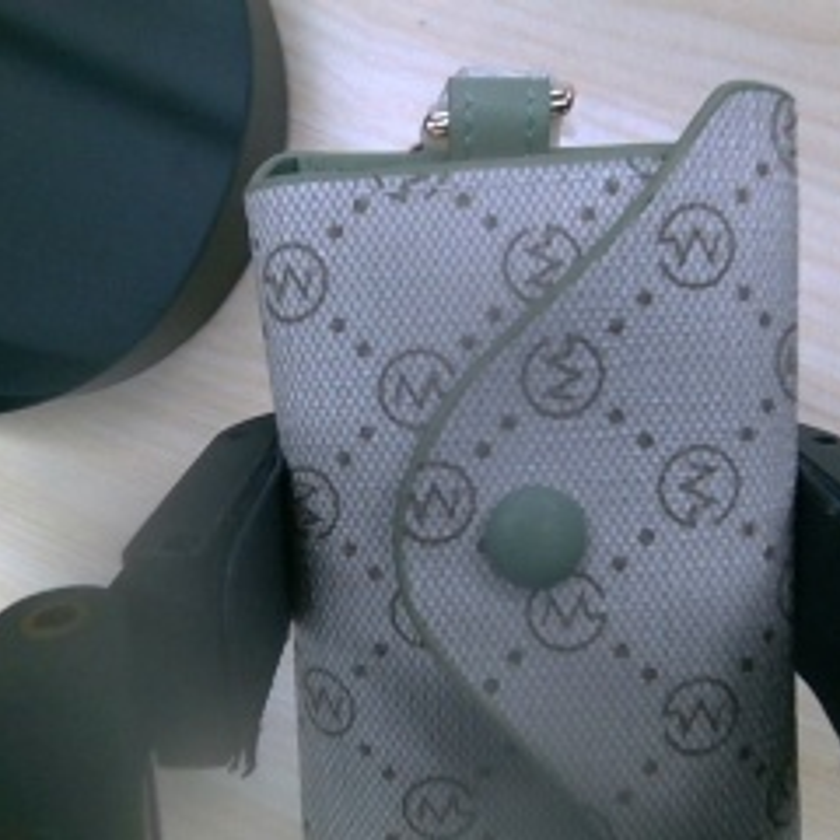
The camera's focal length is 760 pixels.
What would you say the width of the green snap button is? 0.4 in
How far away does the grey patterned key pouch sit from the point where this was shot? 3.0 in
